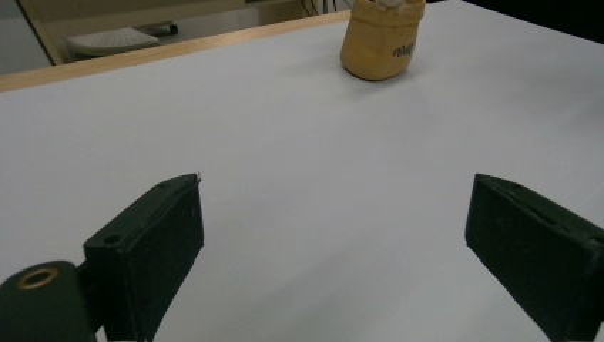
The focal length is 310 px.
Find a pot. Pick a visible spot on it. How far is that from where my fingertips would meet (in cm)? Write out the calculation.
Where the fingertips would meet: at (328, 191), depth ~ 11.4 cm
Pot: at (381, 43), depth ~ 31.8 cm
Forward = object depth - fingertip depth = 31.8 - 11.4 = 20.4 cm
Right of the fingertips ~ 7.2 cm
Down from the fingertips ~ -13.9 cm
Straight-line distance = sqrt(forward**2 + right**2 + down**2) = sqrt(20.4**2 + 7.2**2 + (-13.9)**2) = 25.7 cm
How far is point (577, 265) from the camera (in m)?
0.061
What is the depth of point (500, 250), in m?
0.081
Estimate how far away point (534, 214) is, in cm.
7.1
